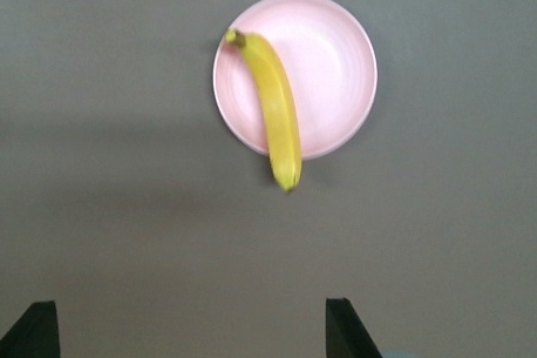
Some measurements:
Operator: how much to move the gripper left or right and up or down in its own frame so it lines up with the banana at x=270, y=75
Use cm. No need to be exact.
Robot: 7 cm to the right; 9 cm up
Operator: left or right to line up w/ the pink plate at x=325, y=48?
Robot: Right
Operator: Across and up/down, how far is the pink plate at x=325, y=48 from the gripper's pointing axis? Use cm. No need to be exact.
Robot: 14 cm to the right; 13 cm up
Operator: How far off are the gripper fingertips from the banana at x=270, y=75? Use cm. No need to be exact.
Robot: ~39 cm
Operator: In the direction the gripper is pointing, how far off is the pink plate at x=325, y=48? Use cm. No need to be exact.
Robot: ~41 cm
